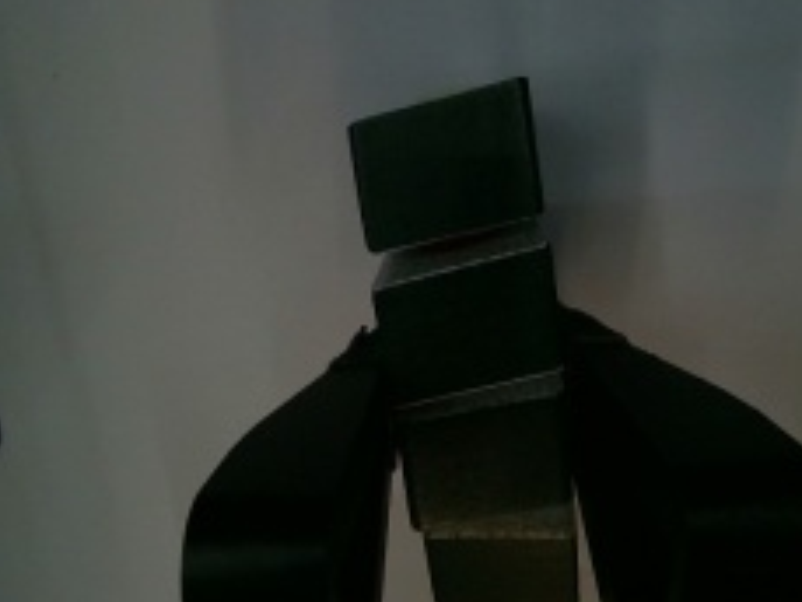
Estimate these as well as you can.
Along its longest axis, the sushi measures 3.3 centimeters.
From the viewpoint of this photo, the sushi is 10.4 centimeters away.
